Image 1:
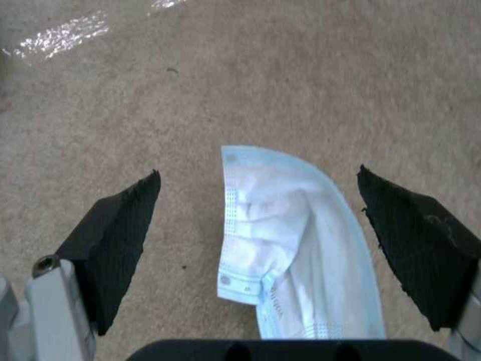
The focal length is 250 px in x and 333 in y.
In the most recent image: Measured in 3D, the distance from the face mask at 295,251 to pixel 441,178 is 6.3 inches.
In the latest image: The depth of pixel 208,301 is 7.5 inches.
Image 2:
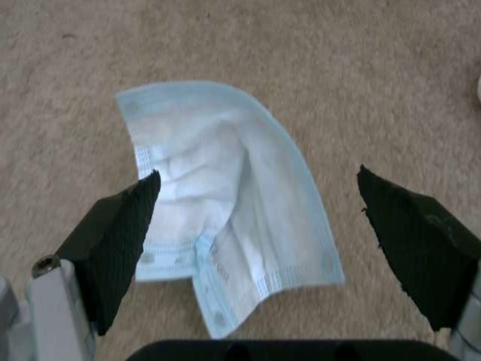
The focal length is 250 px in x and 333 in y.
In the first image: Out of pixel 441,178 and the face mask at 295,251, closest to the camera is the face mask at 295,251.
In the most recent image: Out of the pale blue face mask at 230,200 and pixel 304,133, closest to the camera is the pale blue face mask at 230,200.
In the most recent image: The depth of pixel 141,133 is 6.1 inches.
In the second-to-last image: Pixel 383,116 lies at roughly 10.4 inches from the camera.
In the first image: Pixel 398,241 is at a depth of 3.7 inches.
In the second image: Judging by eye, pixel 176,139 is 6.3 inches from the camera.
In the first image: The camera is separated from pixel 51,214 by 8.5 inches.
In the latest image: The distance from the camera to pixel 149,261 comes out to 5.5 inches.
